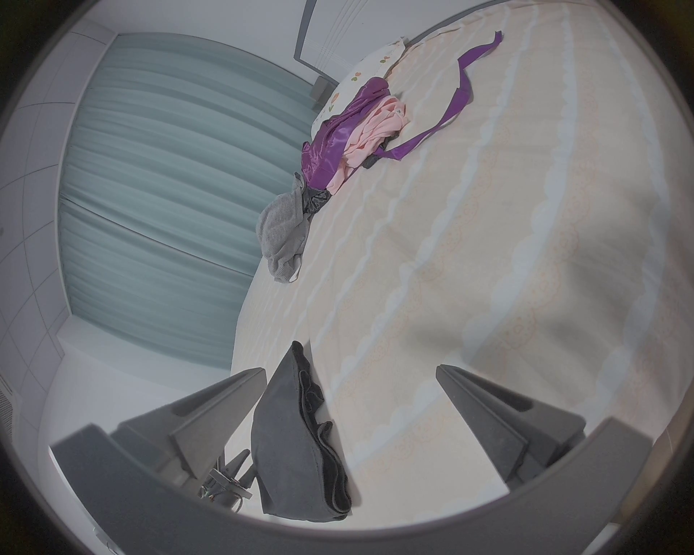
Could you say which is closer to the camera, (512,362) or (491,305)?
(512,362)

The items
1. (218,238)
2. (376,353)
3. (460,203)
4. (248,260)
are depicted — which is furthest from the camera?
(248,260)

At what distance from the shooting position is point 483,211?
11.7 cm

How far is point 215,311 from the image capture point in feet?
5.625

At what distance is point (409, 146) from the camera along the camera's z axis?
20.4cm

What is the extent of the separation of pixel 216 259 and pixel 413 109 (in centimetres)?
178.8

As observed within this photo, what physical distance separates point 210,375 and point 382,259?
292.3cm

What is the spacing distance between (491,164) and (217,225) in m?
1.752

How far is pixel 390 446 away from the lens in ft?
0.370

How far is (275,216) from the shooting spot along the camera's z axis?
1.475 ft

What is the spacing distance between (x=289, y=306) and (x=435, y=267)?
327 mm

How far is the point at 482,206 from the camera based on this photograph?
11.9 cm

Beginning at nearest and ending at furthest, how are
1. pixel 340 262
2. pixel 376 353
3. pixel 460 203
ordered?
pixel 460 203
pixel 376 353
pixel 340 262

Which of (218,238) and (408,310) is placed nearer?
(408,310)

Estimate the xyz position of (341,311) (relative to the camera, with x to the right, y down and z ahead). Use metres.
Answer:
(-0.006, 0.041, 0.229)

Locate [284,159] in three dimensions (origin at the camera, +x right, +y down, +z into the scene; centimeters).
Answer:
(-48.7, -93.2, 129.0)

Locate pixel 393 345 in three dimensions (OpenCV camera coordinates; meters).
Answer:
(0.040, 0.056, 0.149)

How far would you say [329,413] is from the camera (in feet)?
0.600

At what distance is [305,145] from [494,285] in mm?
488

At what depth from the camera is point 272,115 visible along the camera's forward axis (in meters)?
1.080

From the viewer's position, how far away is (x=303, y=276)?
37.9 centimetres

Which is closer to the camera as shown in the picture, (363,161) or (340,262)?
(340,262)

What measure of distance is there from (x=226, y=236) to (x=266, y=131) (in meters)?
0.912
